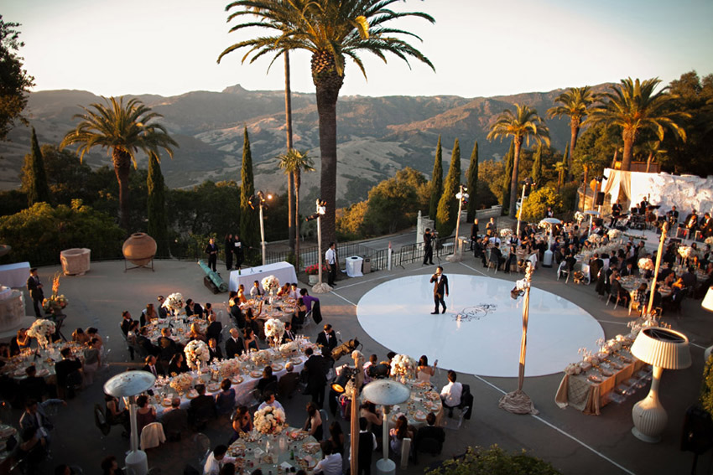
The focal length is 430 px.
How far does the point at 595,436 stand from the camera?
920 cm

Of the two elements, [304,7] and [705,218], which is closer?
[304,7]

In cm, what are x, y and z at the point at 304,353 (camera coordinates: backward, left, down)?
(-1098, 132, 292)

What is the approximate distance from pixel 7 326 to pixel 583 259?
21.6 metres

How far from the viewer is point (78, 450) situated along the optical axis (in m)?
8.49

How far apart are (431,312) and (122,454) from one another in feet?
33.9

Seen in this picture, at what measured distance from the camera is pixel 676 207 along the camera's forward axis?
90.4 ft

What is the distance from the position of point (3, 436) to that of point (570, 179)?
51429 mm

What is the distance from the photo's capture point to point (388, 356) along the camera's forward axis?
10180 mm

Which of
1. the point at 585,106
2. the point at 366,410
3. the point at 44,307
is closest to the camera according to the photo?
the point at 366,410

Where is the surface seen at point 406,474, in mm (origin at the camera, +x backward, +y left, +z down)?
(-7961, -914, 4349)

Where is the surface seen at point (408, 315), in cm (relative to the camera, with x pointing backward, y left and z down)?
(-1554, -187, 279)

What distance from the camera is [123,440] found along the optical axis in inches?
347

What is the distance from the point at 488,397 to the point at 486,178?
5019cm

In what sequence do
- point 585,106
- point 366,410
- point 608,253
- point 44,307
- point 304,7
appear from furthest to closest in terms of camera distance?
point 585,106, point 608,253, point 304,7, point 44,307, point 366,410

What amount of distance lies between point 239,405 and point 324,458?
10.7ft

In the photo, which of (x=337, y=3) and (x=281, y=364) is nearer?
(x=281, y=364)

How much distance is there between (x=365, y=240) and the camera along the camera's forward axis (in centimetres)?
3628

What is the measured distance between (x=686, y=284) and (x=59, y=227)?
2735 centimetres

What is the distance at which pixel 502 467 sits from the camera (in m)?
4.86

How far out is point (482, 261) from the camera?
2130cm

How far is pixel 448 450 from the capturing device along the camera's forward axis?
342 inches
